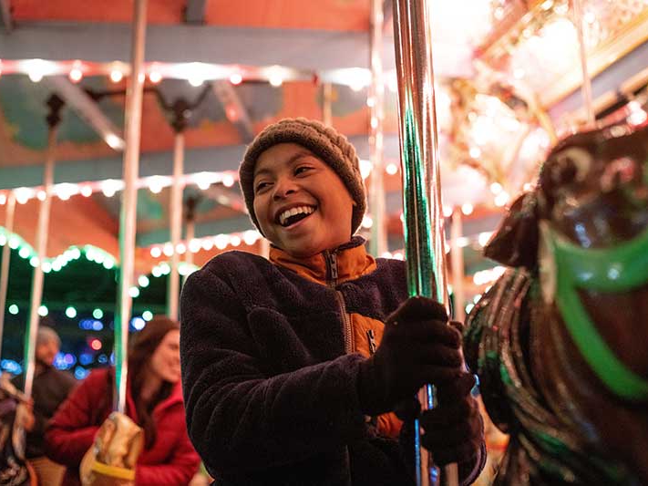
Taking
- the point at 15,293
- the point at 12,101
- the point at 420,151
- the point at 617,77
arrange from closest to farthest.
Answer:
the point at 420,151 < the point at 617,77 < the point at 12,101 < the point at 15,293

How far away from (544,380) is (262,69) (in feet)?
12.7

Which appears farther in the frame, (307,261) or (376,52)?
(376,52)

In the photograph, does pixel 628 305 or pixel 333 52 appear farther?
pixel 333 52

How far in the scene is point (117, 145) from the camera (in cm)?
559

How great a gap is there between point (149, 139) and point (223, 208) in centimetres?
200

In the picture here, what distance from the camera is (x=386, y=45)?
13.9 feet

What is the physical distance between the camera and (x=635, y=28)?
10.9 ft

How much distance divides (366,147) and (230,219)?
261 cm

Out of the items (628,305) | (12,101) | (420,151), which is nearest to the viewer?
(628,305)

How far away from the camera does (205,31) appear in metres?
4.07

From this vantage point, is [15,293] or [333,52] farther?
[15,293]

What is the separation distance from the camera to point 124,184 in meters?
3.08

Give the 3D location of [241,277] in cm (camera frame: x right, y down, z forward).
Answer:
(-12, 5, 100)

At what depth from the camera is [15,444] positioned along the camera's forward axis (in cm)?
260

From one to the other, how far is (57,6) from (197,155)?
7.23 feet

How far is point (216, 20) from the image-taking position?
158 inches

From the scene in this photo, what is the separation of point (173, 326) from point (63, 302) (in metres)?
9.97

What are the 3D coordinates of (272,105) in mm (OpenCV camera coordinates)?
(-398, -1074, 5247)

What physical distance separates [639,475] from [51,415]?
4025 mm

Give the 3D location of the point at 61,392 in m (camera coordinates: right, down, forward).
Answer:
(-1.59, 0.91, 4.05)

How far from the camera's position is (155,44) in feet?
13.2

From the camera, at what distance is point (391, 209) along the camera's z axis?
6.99m
